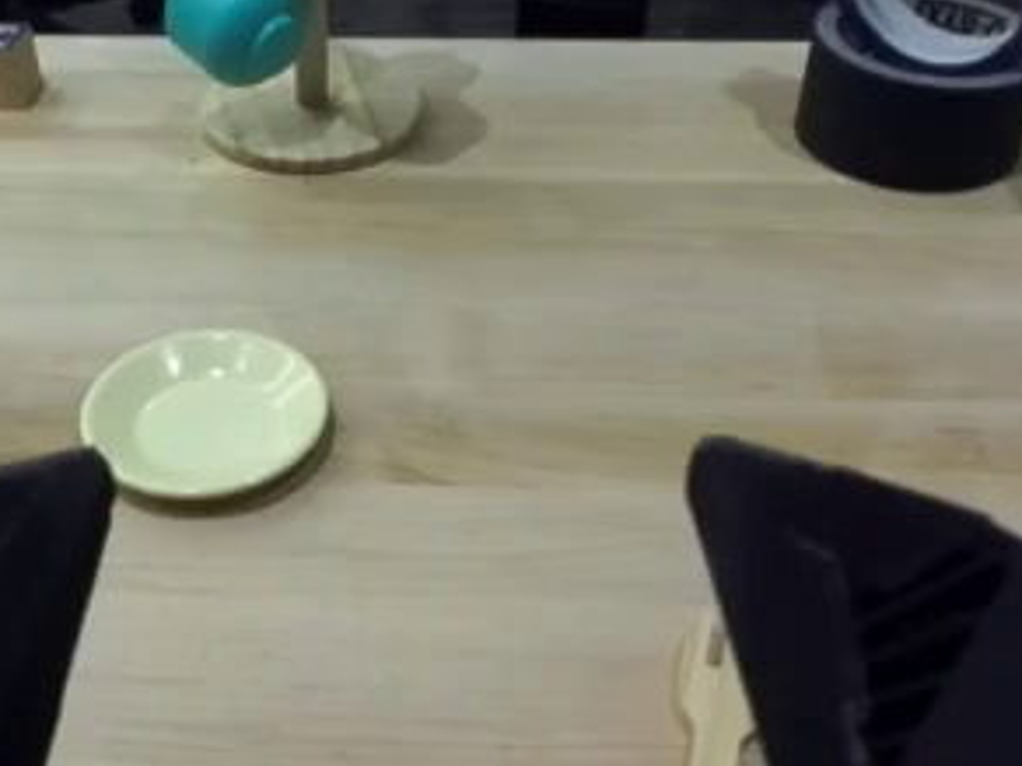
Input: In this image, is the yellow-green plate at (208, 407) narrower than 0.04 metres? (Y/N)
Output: N
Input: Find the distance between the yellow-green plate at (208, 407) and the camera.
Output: 0.423 metres
